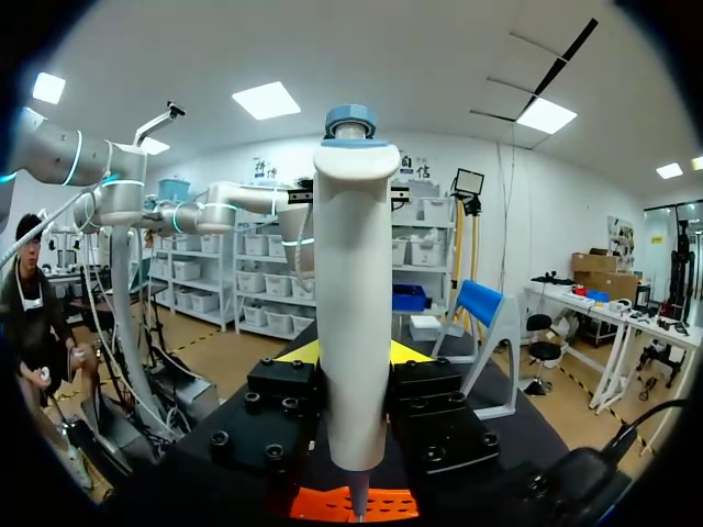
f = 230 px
Measured from the camera, the surface at (401, 87) is 1.74 meters away.
In the depth comparison of the surface at (540, 326) and the surface at (220, 194), the closer one is the surface at (220, 194).
Comparing the surface at (178, 374) with the surface at (506, 236), the object at greater depth is the surface at (506, 236).
Measured from the camera, the surface at (434, 291) is 2.59 meters away.
The picture puts the surface at (190, 233) at a depth of 0.72 meters.
Straight-line distance, the surface at (506, 236) to the surface at (434, 291): 1.18 meters.
